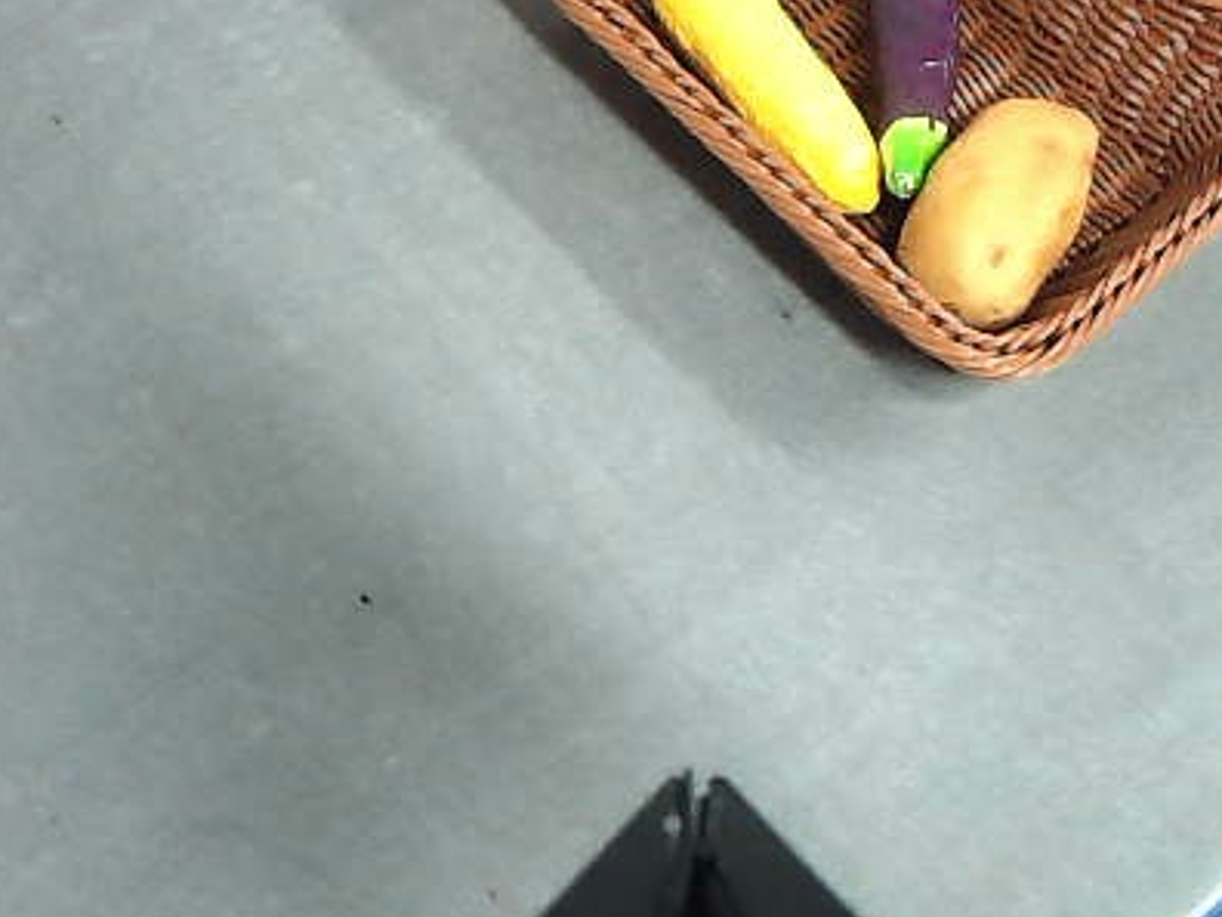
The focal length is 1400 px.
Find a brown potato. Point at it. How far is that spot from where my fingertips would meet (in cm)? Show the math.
Where the fingertips would meet: pixel (694, 825), depth ≈ 13.3 cm
Brown potato: pixel (998, 214), depth ≈ 49.1 cm
Forward = object depth - fingertip depth = 49.1 - 13.3 = 35.8 cm
Right of the fingertips ≈ 10.6 cm
Down from the fingertips ≈ -14.2 cm
Distance = sqrt(forward^2 + right^2 + down^2) = sqrt(35.8^2 + 10.6^2 + (-14.2)^2) = 39.9 cm
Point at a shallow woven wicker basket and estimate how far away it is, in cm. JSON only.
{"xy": [1081, 13], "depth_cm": 56.8}
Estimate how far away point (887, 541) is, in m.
0.507
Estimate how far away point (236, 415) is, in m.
0.509
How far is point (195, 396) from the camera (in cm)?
51.1
